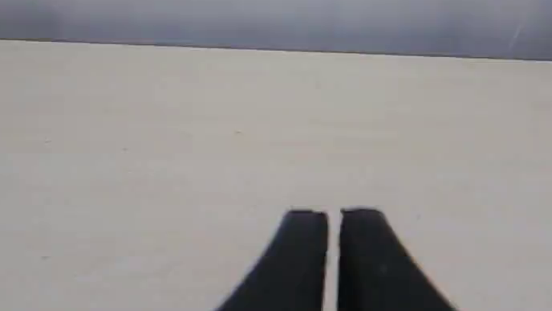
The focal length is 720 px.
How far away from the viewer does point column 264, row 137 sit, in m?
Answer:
0.556 m
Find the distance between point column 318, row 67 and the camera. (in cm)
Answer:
67.4 cm
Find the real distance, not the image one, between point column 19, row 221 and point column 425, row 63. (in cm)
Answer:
40.5 cm
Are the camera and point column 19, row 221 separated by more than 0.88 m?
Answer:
no
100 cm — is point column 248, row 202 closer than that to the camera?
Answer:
yes
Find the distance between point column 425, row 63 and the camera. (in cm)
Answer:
69.2 cm
